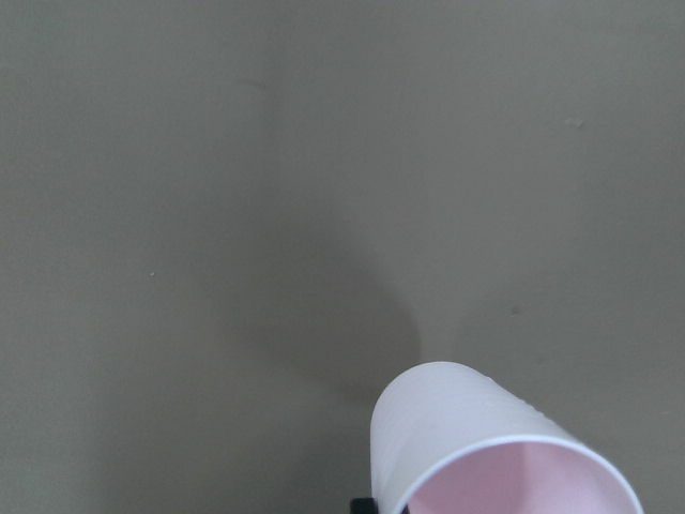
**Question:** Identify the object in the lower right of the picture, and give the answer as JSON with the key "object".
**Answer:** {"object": "cup"}

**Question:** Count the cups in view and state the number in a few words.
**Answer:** One cup

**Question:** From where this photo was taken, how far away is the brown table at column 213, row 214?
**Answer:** 26.7 centimetres

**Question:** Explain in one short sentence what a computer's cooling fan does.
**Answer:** It moves air over the computer's parts to keep them from overheating.

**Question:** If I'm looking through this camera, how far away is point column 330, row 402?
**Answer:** 26.6 centimetres

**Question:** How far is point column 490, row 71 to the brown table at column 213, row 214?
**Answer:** 16.5 centimetres

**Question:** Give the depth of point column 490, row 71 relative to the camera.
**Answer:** 26.1 centimetres

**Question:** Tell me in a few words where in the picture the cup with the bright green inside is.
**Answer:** Its inside is pink, not green; lower right.

